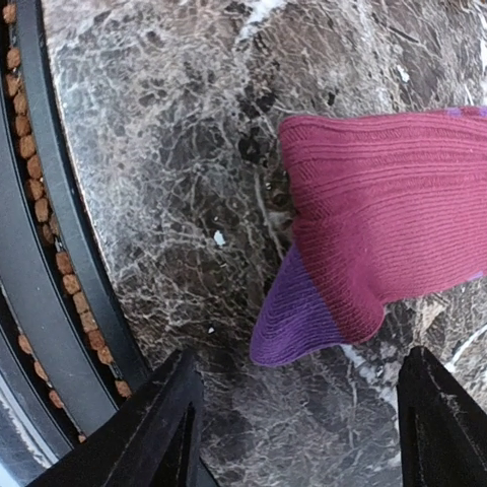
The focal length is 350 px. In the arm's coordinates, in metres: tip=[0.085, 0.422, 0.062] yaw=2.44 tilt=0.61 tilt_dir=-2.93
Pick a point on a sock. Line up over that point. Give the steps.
Sock: at (415, 203)
Where the gripper would land: (257, 320)
Error right in the picture ≈ 0.061 m
Error up in the picture ≈ 0.039 m
Picture right, in the arm's axes = (cos(yaw), sin(yaw)) = (cos(2.44), sin(2.44)) = (-0.764, 0.645)
Picture up, in the arm's axes = (-sin(yaw), cos(yaw)) = (-0.645, -0.764)
Move = error right × picture right + error up × picture up = 0.061 × (-0.764, 0.645) + 0.039 × (-0.645, -0.764) = (-0.072, 0.010) m
Goal = tip + move = (0.085, 0.422) + (-0.072, 0.010) = (0.013, 0.432) m
Length of the move = √((-0.072)² + 0.010²) = 0.073 m
Lined up already (within 0.02 m)? 0.073 ≥ 0.02, so no
